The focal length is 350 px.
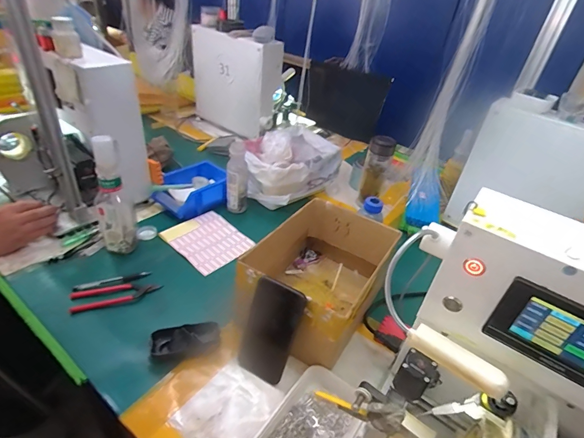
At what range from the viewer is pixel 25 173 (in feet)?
2.759

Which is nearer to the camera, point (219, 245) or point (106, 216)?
point (106, 216)

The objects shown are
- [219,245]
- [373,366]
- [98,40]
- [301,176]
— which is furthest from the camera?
[98,40]

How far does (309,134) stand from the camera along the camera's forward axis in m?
1.097

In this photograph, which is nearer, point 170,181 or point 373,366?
point 373,366

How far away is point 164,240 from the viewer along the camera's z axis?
0.783 meters

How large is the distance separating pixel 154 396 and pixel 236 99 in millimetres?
1115

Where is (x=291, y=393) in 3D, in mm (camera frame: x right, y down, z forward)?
(-2, 256, 511)

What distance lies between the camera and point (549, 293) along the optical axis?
0.328 metres

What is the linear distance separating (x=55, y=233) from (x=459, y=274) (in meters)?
0.782

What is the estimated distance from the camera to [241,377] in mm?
536

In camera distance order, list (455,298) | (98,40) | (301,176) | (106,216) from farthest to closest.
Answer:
(98,40) → (301,176) → (106,216) → (455,298)

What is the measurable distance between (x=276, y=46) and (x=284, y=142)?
37.1cm

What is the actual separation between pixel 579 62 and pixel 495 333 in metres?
1.749

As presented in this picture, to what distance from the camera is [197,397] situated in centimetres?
50.2

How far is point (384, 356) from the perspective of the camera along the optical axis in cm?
58.7

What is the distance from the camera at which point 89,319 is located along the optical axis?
1.920 ft

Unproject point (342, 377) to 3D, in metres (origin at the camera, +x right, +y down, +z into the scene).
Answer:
(0.082, 0.256, 0.564)

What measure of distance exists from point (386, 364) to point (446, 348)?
0.288 m

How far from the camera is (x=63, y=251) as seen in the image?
0.722 metres

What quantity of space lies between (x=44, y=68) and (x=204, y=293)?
0.556 meters

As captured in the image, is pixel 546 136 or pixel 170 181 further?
pixel 170 181

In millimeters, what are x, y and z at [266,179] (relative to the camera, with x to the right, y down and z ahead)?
(-65, -101, 900)
